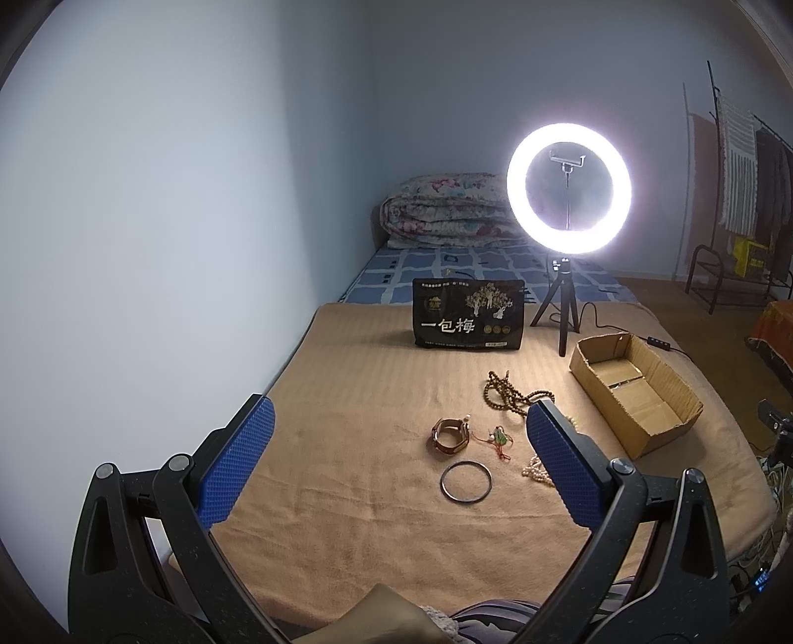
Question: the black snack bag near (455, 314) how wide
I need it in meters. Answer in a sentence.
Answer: Side to side, the width of the black snack bag near (455, 314) is about 0.146 meters.

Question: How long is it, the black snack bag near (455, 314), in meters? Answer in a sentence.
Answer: Physically, the black snack bag near (455, 314) is about 0.235 meters in length.

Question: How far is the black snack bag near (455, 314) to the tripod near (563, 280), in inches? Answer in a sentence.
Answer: The tripod near (563, 280) lies at a distance from the black snack bag near (455, 314) of about 9.8 inches.

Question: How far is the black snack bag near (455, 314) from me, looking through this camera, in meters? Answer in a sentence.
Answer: The black snack bag near (455, 314) sits 0.635 meters from the camera.

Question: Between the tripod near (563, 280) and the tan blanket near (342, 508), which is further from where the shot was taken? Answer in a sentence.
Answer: Between the tan blanket near (342, 508) and the tripod near (563, 280), the one lying at greater depth is the tripod.

